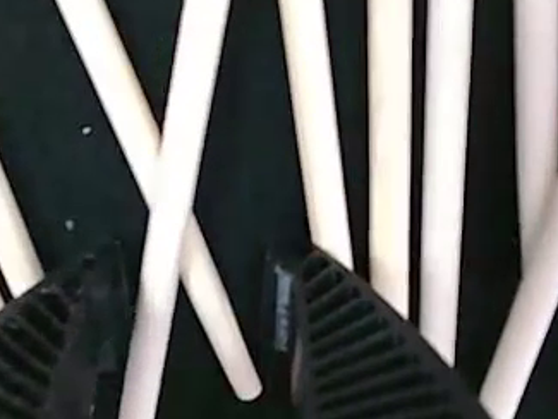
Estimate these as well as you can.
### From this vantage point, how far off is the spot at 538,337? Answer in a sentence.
Relative to the camera, the spot at 538,337 sits at a depth of 13.4 centimeters.

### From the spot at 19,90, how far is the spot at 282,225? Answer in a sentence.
From the spot at 19,90 to the spot at 282,225 it is 4.5 centimeters.

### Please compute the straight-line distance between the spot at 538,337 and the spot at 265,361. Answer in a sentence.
The distance from the spot at 538,337 to the spot at 265,361 is 4.4 centimeters.

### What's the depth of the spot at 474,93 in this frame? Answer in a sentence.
Judging by eye, the spot at 474,93 is 11.9 centimeters from the camera.

